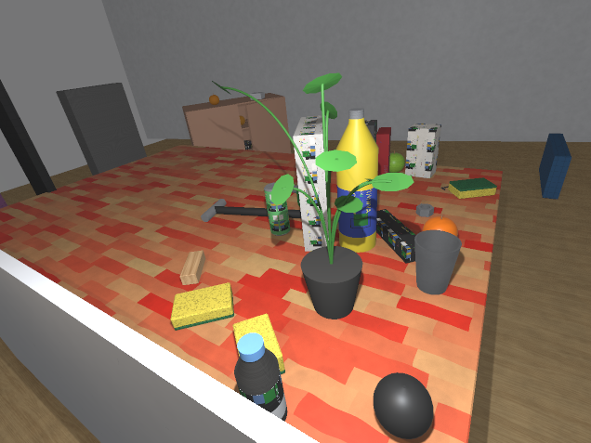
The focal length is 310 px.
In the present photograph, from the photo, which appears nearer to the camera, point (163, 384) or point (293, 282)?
point (163, 384)

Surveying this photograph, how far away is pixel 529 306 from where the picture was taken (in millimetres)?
1334

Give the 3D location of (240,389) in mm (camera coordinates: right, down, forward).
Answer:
(-65, 198, 367)

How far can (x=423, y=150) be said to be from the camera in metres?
1.023

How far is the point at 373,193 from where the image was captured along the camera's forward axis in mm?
662

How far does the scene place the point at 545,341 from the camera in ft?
3.882

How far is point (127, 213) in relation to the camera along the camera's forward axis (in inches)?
41.60

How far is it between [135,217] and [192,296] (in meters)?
0.550

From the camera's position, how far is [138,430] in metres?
0.464

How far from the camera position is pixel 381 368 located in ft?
1.517

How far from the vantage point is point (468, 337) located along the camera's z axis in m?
0.493

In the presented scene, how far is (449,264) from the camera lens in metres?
0.537

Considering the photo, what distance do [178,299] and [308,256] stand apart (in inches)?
10.41

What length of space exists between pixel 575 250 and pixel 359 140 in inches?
67.35

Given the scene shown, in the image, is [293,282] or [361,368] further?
[293,282]

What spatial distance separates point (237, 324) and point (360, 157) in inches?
15.13

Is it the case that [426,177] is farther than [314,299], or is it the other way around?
[426,177]

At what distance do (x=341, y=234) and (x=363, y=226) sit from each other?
2.47 inches

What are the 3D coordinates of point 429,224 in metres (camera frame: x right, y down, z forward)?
(0.297, 0.006, 0.688)

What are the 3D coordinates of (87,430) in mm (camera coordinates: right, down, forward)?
(-709, 714, 1064)

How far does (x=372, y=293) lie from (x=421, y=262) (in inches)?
4.35

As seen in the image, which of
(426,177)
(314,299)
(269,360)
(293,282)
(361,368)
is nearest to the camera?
(269,360)

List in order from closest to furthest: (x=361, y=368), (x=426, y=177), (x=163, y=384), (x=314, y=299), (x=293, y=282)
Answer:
(x=163, y=384) < (x=361, y=368) < (x=314, y=299) < (x=293, y=282) < (x=426, y=177)
